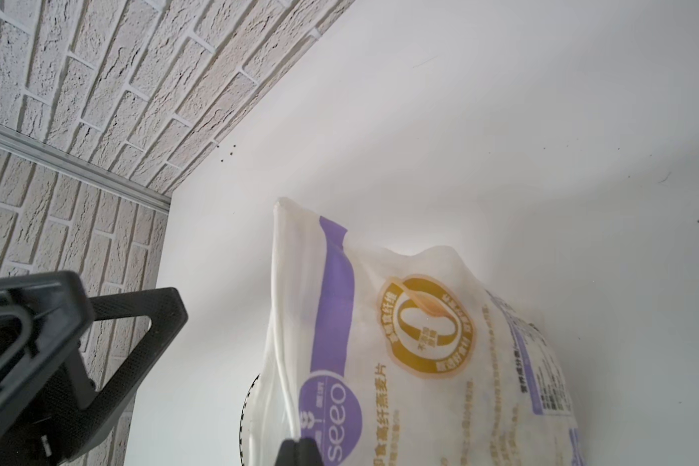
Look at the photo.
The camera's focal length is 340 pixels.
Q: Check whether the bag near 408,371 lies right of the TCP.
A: Yes.
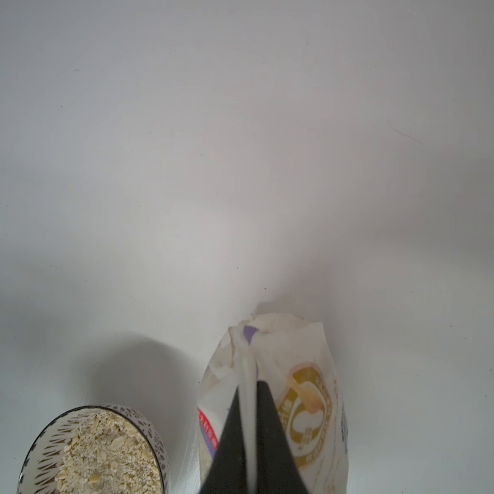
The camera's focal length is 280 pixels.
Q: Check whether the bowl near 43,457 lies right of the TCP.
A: No.
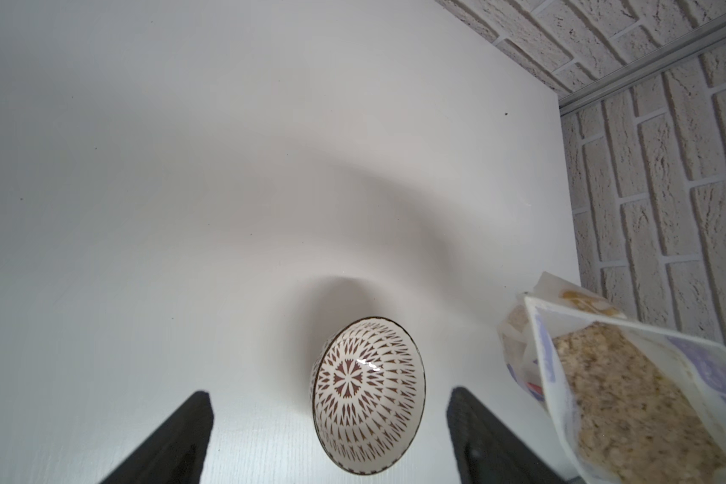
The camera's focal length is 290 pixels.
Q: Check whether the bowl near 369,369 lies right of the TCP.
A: Yes.
